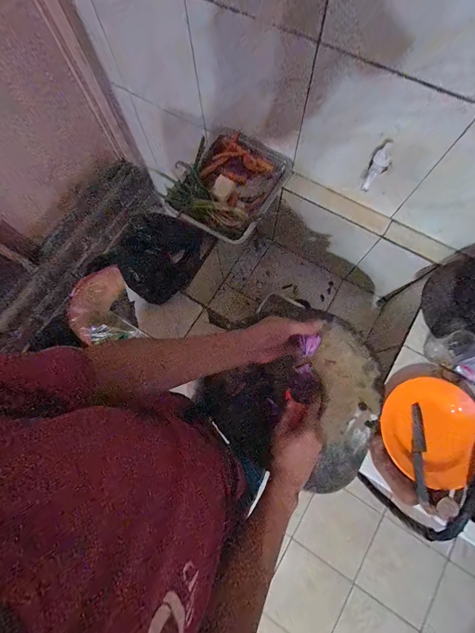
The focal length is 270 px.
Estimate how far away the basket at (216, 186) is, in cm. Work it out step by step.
Edges: (155, 171), (250, 233)
True size parallel to the image plane ≈ 30.1 cm
Size in the image = √((250 − 155)² + (233 − 171)²) = 113 px
Distance from the camera = focal length × true size ÷ size in the image = 270 × 30.1 ÷ 113 = 71.9 cm
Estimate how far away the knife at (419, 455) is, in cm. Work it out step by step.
Edges: (415, 403), (422, 507)
True size parallel to the image plane ≈ 21.9 cm
Size in the image = √((422 − 415)² + (507 − 403)²) = 104 px
Distance from the camera = focal length × true size ÷ size in the image = 270 × 21.9 ÷ 104 = 56.9 cm
